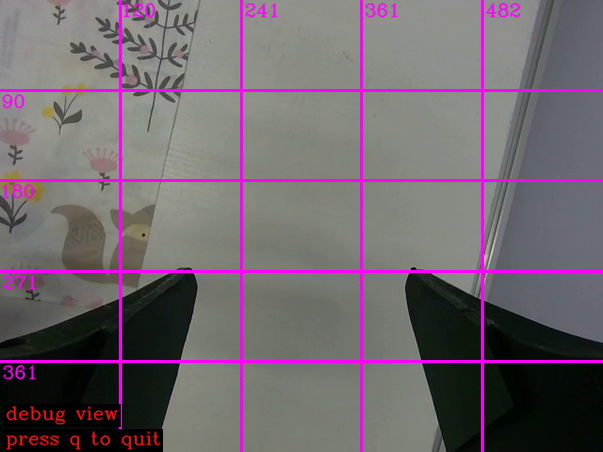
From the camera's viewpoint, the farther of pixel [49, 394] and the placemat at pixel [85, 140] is the placemat at pixel [85, 140].
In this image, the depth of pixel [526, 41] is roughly 35.4 cm.
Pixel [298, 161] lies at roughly 30.0 cm from the camera.
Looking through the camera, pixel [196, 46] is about 27.2 cm away.
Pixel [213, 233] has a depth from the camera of 28.5 cm.
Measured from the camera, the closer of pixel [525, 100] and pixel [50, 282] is pixel [50, 282].
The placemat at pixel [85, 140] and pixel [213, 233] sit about 10.9 cm from each other.
